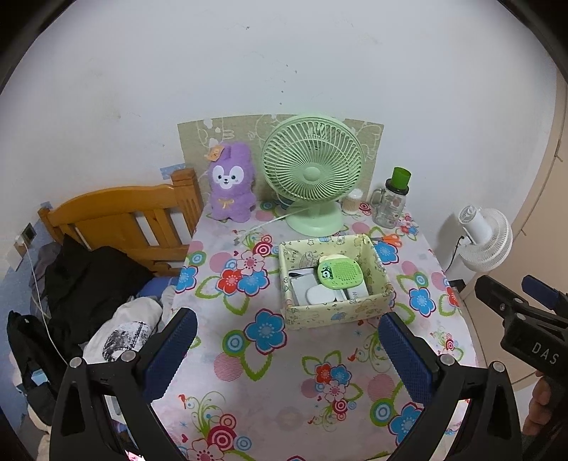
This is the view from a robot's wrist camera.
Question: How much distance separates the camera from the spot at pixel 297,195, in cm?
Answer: Estimated at 47.3cm.

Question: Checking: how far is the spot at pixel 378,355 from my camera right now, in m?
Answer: I'd say 0.366m.

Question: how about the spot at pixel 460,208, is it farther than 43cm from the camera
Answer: yes

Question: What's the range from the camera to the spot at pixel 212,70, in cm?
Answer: The camera is 39.5cm from the spot at pixel 212,70.

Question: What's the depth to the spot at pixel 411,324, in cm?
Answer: Close to 40.7cm.

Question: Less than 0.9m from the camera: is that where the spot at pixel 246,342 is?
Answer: yes

